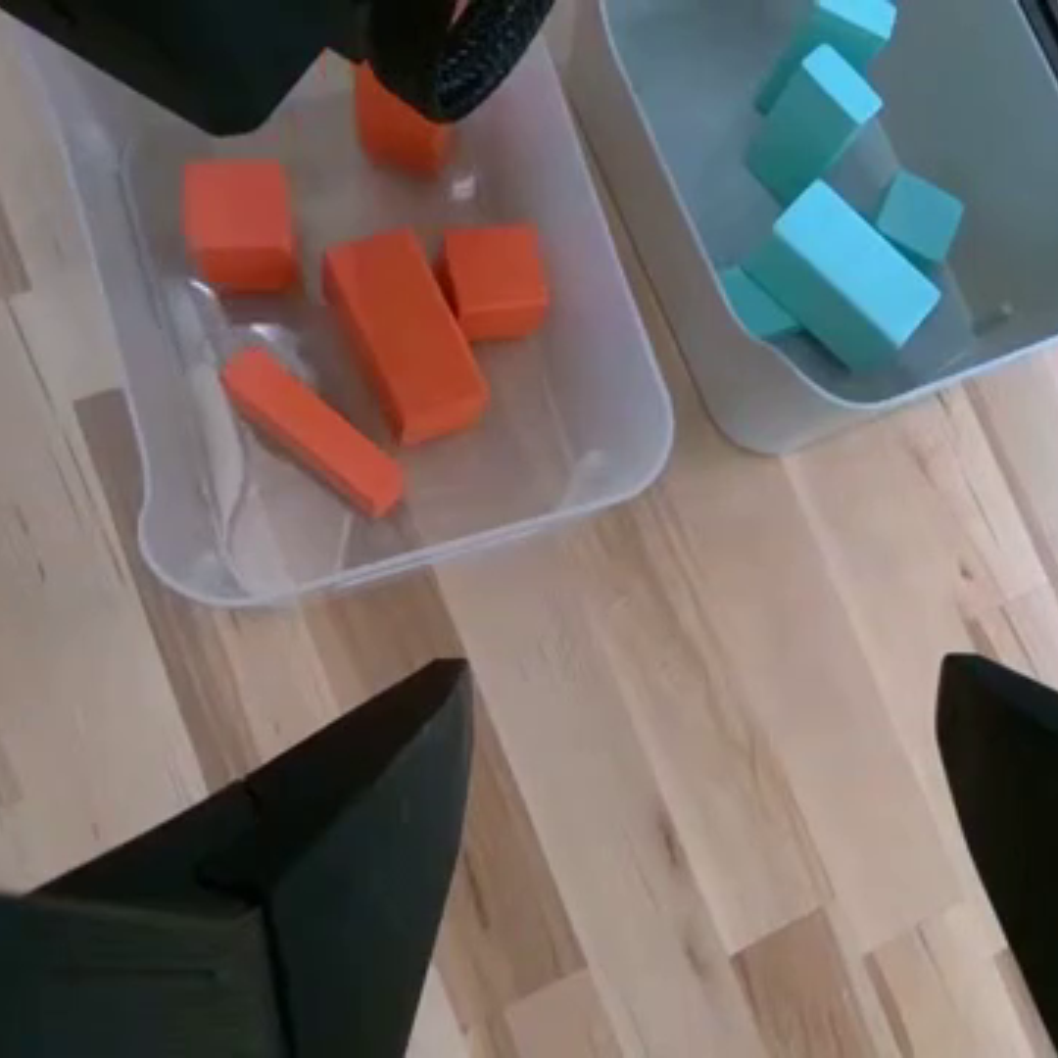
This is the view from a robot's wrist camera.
Prompt: Suppose the cyan block at 827,265 slid a tiny bit left within the picture. Would its on-screen distance from the red-orange rectangular block at 409,342 grow? Answer in JSON.
Response: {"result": "no"}

Prompt: After turning the image 90 degrees clockwise, is the cyan block at 827,265 above or below the red-orange rectangular block at 409,342? Answer in JSON.
Response: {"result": "below"}

